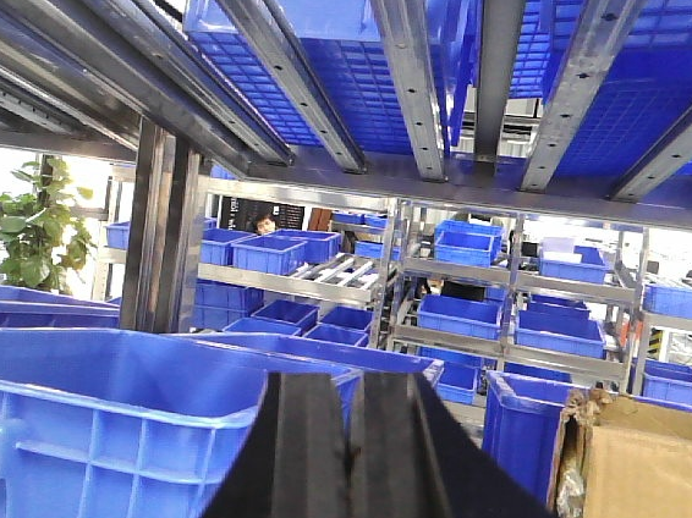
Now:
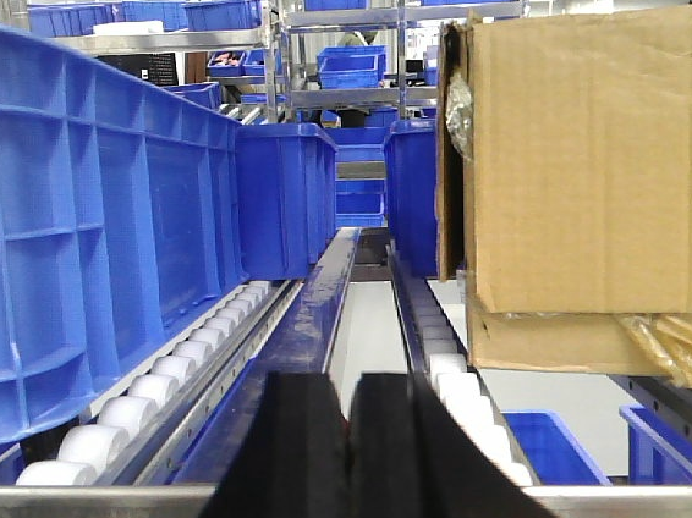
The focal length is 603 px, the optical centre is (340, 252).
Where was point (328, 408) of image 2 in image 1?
on the gripper
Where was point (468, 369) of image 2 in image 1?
out of view
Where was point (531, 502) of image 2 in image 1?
on the gripper
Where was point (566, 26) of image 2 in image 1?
[678, 453]
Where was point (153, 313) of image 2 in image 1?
out of view
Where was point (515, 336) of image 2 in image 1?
out of view
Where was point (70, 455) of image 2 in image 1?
out of view
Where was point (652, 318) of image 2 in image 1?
out of view
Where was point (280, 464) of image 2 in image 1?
on the gripper
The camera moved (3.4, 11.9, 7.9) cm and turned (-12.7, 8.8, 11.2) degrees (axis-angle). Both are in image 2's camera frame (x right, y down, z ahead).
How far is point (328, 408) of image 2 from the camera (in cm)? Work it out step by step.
Same point in image 1: it moves with the camera, so can't triangulate
Depth by eye ≈ 9.4 cm
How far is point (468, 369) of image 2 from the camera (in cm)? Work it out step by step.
Same point in image 1: out of view, so can't triangulate
Depth by eye ≈ 36.2 cm
